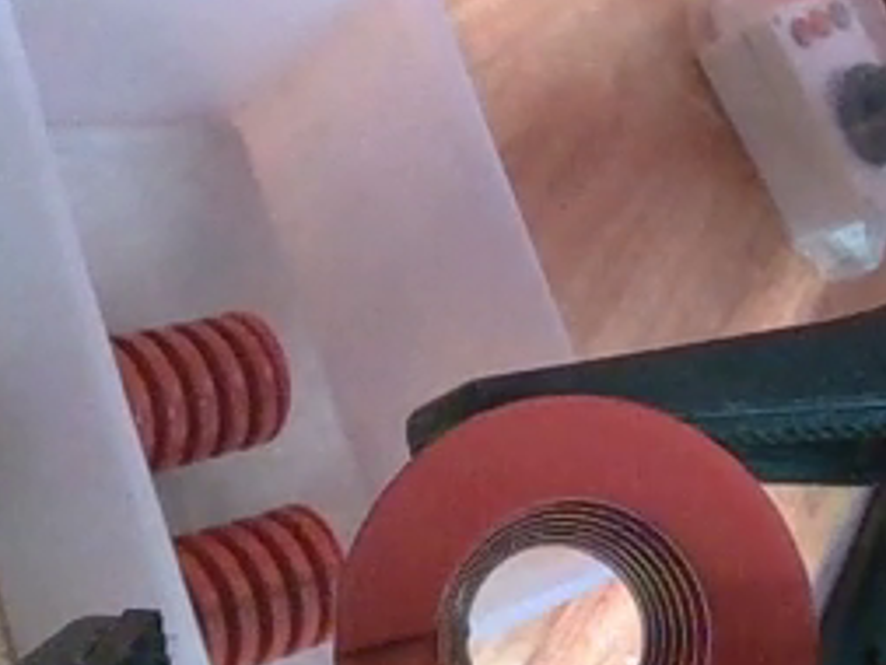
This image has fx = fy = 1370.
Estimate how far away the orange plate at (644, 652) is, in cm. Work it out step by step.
Actual span ~ 3.0 cm
Endpoints: (337, 652), (817, 652)
Span in the image = 817 - 337 = 480 px
Distance = focal length * actual span / span in the image = 1370 * 3.0 / 480 = 8.6 cm
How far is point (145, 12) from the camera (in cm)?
27.8
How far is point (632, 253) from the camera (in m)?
0.45
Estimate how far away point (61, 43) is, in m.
0.27
